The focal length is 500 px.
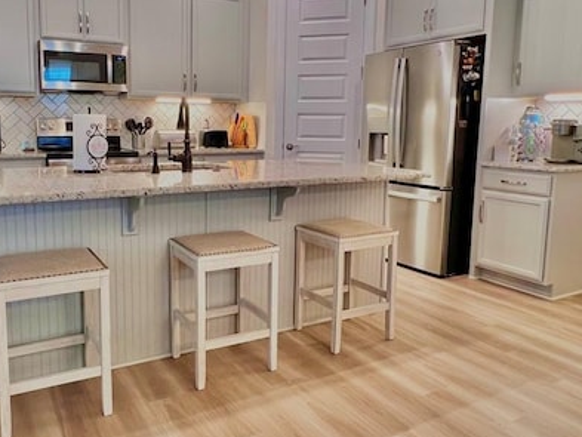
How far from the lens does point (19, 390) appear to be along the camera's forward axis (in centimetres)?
179

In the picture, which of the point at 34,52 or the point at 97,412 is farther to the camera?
the point at 34,52

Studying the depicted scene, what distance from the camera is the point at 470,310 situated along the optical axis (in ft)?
11.2

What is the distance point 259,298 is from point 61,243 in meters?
1.14

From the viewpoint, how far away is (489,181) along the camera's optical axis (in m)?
3.92

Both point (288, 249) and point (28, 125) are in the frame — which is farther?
point (28, 125)

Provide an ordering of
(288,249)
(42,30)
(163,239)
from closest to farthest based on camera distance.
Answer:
1. (163,239)
2. (288,249)
3. (42,30)

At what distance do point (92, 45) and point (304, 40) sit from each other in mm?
1902

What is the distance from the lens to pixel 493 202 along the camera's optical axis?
12.8 feet

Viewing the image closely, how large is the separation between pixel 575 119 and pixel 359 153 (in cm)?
161

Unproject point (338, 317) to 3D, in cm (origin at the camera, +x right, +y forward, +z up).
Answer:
(23, 263, -50)

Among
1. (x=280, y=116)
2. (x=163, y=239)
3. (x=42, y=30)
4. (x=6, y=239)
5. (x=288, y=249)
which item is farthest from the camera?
(x=280, y=116)

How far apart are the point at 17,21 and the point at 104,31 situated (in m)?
0.71

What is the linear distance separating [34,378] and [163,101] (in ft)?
10.9

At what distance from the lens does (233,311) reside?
2591 mm

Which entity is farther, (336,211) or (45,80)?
(45,80)

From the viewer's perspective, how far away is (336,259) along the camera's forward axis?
2.58 m

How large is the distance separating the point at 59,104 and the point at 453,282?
3604 mm

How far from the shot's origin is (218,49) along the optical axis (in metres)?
4.73

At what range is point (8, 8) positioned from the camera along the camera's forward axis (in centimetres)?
368

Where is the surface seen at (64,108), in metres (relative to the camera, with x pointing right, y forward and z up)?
(-2.04, 4.24, 0.99)

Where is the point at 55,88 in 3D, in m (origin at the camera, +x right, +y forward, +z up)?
(-1.97, 3.91, 1.09)

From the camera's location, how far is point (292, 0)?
14.9 ft
